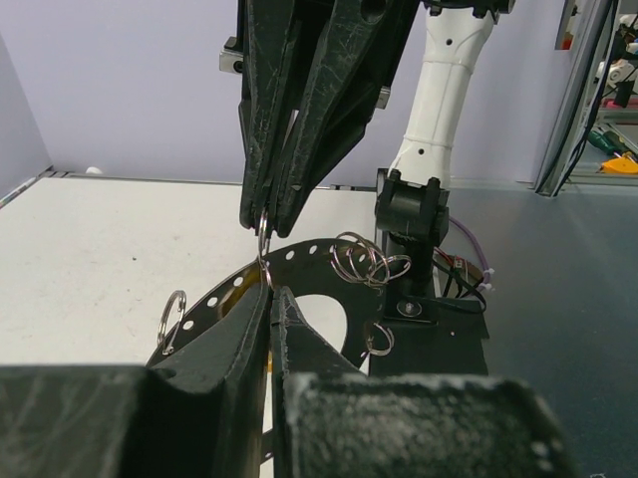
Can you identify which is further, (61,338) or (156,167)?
(156,167)

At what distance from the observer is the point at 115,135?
89.5 cm

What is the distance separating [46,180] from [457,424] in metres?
1.039

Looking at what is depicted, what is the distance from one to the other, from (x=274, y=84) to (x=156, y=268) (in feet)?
1.804

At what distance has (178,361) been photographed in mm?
80

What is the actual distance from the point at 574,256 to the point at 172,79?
74.7 centimetres

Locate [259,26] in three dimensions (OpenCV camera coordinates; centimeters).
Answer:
(-2.0, -7.0, 14.2)

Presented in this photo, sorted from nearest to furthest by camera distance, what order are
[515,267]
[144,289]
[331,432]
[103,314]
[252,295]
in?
[331,432] → [252,295] → [103,314] → [144,289] → [515,267]

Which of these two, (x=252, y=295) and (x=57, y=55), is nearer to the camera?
(x=252, y=295)

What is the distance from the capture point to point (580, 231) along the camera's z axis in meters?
0.706

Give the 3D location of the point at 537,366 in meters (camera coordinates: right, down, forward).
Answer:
(0.241, 0.142, 0.491)

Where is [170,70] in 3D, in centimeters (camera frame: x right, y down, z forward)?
(-28.1, -32.0, 79.8)

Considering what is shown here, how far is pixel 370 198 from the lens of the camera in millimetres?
789

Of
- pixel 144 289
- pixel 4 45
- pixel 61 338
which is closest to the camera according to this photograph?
pixel 61 338

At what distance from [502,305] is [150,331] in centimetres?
45.3

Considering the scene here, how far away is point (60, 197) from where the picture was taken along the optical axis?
814mm

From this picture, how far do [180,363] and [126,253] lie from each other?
2.139ft

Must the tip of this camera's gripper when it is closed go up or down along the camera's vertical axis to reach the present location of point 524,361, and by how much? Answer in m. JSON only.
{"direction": "down", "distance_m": 0.119}

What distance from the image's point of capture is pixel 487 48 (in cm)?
71.5

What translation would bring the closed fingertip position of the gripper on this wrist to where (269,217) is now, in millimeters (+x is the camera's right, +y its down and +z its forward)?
(-1, -26, 1)

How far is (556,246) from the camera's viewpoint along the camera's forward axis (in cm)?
67.4

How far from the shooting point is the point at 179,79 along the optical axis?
0.806 meters

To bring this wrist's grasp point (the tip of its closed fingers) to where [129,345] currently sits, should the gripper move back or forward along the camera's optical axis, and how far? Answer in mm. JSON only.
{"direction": "forward", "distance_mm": 363}

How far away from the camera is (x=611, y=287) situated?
59.9cm

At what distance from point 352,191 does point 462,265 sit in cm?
26.1

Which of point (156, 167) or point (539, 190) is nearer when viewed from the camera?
point (539, 190)

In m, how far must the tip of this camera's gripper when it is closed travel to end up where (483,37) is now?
0.440
